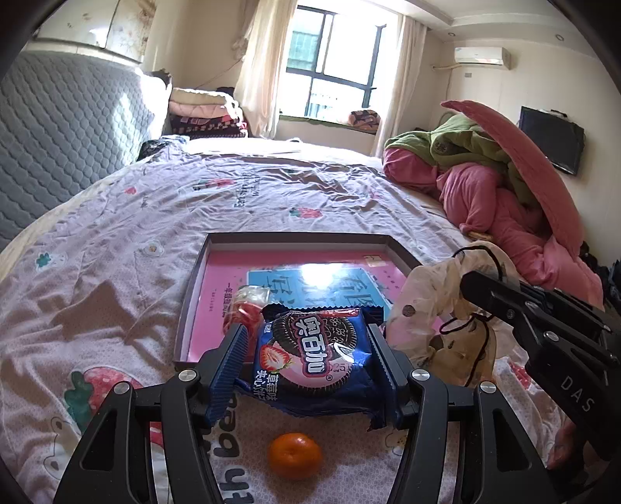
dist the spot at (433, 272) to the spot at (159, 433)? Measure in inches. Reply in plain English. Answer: roughly 8.5 inches
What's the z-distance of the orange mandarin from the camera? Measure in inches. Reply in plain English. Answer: Roughly 4.8 inches.
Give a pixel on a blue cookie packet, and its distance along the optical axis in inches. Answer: (313, 357), 3.5 inches
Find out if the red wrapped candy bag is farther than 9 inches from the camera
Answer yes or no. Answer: no
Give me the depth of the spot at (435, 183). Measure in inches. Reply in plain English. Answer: Its depth is about 32.3 inches.
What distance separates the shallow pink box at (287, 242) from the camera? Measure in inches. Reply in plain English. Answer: The shallow pink box at (287, 242) sits about 14.2 inches away.
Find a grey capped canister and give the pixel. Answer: I can't spot any grey capped canister.
